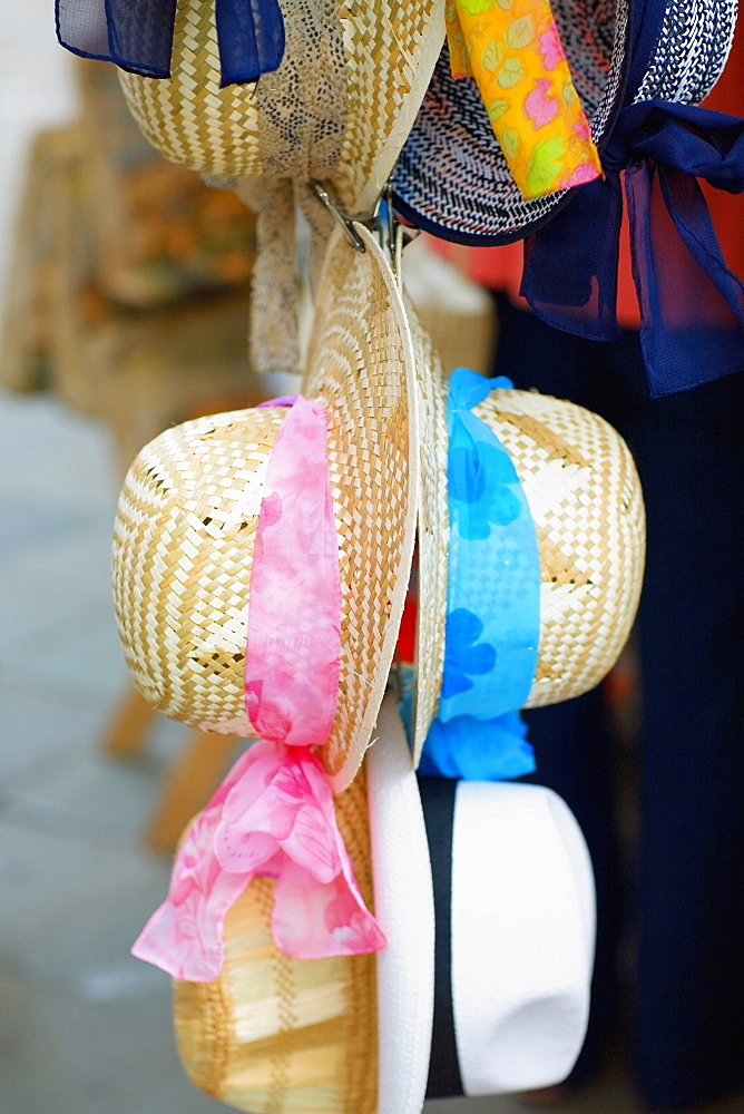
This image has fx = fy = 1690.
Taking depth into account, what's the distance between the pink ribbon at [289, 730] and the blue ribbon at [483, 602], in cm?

13.3 cm

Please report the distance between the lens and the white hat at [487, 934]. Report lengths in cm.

99.3 cm

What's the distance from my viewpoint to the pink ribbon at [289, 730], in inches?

37.8 in

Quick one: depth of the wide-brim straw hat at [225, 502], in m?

0.935 m

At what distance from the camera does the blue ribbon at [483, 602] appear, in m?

0.950 m

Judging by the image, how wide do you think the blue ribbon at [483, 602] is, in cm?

5.1 cm

